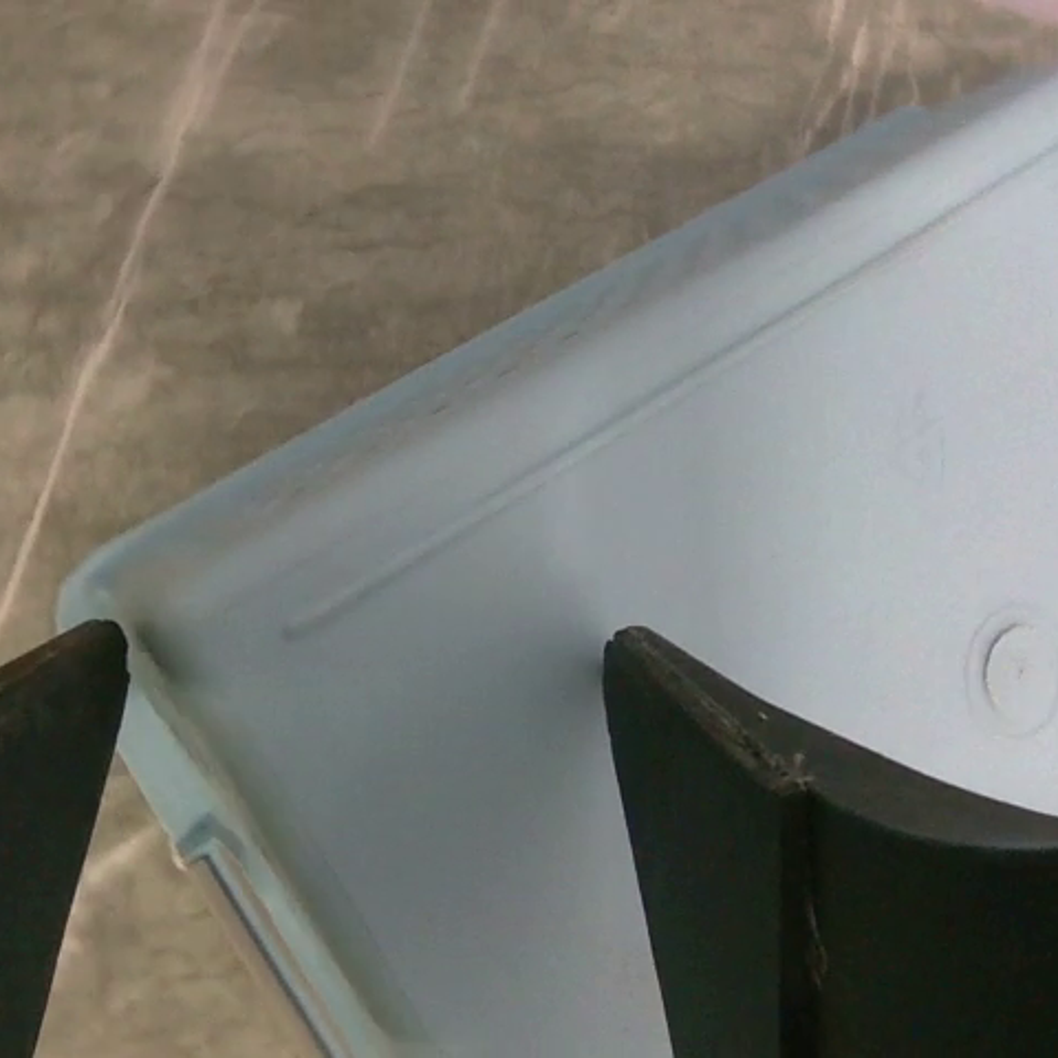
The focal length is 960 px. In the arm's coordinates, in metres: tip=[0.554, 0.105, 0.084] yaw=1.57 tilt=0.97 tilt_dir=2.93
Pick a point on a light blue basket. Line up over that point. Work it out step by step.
Light blue basket: pixel (770, 505)
Spot straight below the gripper: (364, 644)
Error right in the image ≈ 0.073 m
Error up in the image ≈ 0.024 m
Image right, in the arm's axes = (cos(yaw), sin(yaw)) = (cos(1.57), sin(1.57)) = (0.001, 1.000)
Image up, in the arm's axes = (-sin(yaw), cos(yaw)) = (-1.000, 0.001)
Move = error right * image right + error up * image up = 0.073 * (0.001, 1.000) + 0.024 * (-1.000, 0.001) = (-0.024, 0.073) m
Goal = tip + move = (0.554, 0.105) + (-0.024, 0.073) = (0.530, 0.178) m
Distance to move = sqrt((-0.024)^2 + 0.073^2) = 0.077 m
Lined up already (within 0.02 m)? 0.077 >= 0.02, so no
